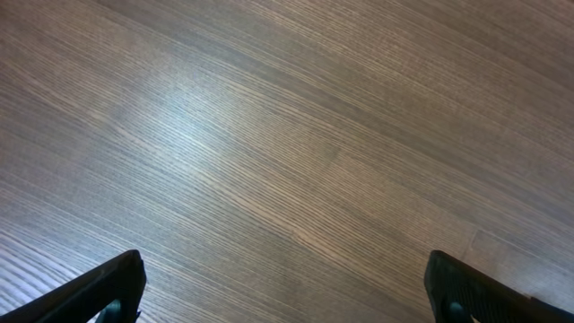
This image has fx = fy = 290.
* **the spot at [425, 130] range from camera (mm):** 300
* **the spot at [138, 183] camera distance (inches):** 10.9
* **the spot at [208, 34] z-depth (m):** 0.296
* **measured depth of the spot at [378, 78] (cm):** 30.2
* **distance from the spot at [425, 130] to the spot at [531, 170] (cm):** 12.2
